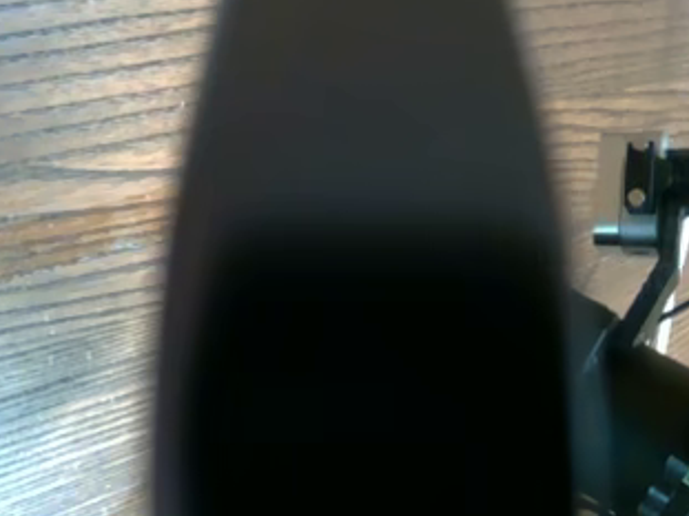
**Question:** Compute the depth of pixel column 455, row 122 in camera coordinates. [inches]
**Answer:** 12.0 inches.

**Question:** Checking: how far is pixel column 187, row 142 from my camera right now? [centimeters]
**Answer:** 23.3 centimeters.

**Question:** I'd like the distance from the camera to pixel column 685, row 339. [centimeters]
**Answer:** 59.2 centimeters.

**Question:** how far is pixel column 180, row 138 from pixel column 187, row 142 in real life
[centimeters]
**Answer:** 0.3 centimeters.

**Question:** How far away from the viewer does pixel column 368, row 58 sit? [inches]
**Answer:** 10.3 inches.

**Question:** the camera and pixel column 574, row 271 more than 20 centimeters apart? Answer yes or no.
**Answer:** Yes.

